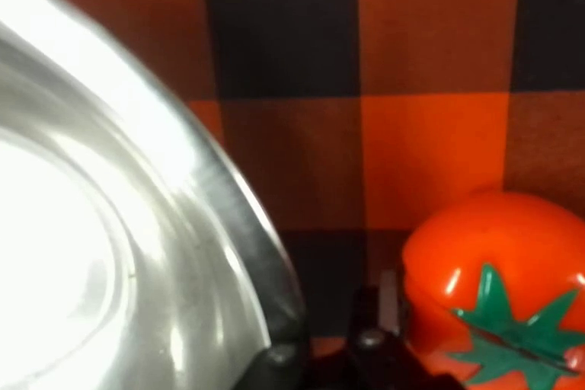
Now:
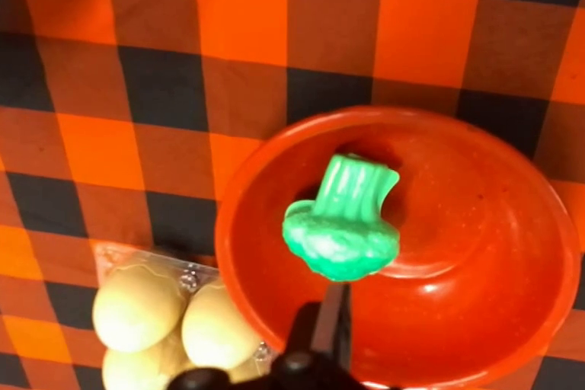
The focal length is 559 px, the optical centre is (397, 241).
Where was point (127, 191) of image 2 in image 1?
out of view
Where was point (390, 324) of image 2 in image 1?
out of view
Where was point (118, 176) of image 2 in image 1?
out of view
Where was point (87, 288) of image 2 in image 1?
out of view
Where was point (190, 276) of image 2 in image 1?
out of view
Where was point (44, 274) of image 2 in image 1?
out of view
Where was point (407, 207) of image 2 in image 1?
out of view
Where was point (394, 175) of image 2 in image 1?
out of view
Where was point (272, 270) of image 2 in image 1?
out of view
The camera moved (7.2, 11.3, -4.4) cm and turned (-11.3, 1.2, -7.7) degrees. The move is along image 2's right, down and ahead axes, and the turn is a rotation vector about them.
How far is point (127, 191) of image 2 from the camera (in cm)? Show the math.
Match in image 1: out of view, so can't triangulate
Depth by eye: about 30.8 cm
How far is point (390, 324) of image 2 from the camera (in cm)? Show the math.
Match in image 1: out of view, so can't triangulate
Depth by eye: about 30.9 cm
